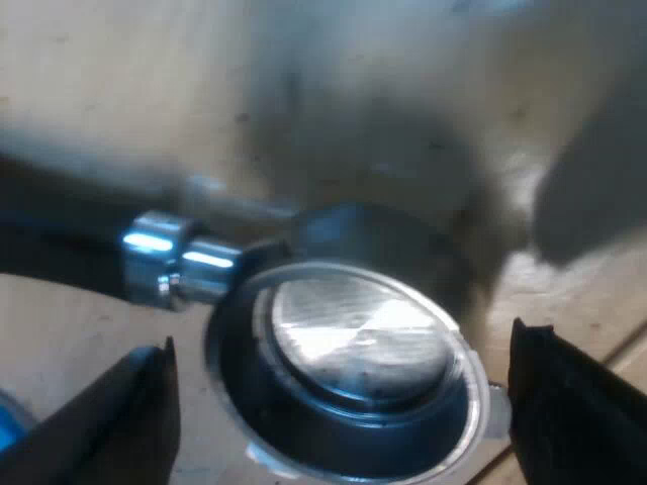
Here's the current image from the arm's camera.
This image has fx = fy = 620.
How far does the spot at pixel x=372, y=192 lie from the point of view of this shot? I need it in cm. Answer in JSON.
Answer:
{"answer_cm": 14}
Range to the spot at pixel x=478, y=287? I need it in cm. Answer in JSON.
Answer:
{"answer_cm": 14}
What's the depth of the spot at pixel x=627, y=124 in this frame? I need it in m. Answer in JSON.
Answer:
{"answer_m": 0.12}
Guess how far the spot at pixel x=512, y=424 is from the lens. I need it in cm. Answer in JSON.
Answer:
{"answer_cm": 11}
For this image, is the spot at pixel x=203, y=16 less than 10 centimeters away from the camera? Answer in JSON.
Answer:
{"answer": false}
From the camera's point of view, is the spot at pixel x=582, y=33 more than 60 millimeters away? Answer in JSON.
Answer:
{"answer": true}
